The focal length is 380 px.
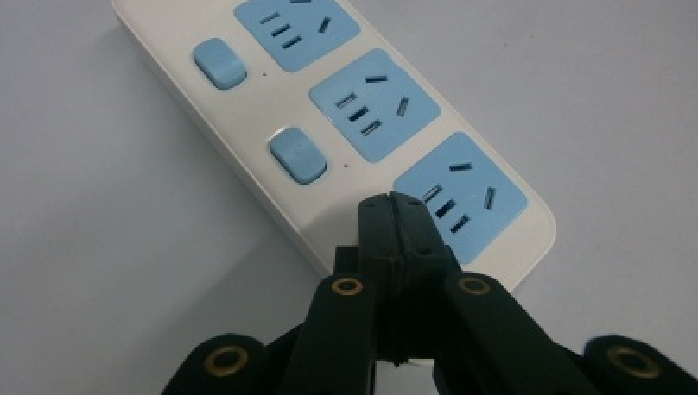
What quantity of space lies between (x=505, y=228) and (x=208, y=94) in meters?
0.106

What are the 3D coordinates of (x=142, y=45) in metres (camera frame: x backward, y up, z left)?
(-0.127, 0.051, 0.070)

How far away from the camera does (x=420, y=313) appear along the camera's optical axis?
7.5 centimetres

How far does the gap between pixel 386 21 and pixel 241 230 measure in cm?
11.9

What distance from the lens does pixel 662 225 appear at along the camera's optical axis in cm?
16.2

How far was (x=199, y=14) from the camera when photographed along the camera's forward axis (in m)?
0.132

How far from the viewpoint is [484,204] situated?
123 mm

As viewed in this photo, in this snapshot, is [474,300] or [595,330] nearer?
[474,300]

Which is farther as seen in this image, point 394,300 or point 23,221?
point 23,221

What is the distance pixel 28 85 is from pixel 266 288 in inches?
4.83

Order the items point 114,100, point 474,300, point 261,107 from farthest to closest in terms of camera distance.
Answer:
point 114,100
point 261,107
point 474,300

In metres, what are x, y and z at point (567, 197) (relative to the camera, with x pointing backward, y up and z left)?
(-0.160, 0.000, -0.095)

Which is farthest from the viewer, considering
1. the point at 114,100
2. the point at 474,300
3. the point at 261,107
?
the point at 114,100

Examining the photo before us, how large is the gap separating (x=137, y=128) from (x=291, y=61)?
67mm

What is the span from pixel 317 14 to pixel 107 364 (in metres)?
0.139

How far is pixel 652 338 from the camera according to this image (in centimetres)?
14.4

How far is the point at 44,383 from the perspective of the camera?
11.7 centimetres

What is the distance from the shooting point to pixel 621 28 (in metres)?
0.197

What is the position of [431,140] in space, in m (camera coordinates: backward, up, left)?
(-0.127, 0.019, -0.028)

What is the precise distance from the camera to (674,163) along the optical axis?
0.568ft

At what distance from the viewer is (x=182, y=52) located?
0.416 feet

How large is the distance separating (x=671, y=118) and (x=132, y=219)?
0.807ft
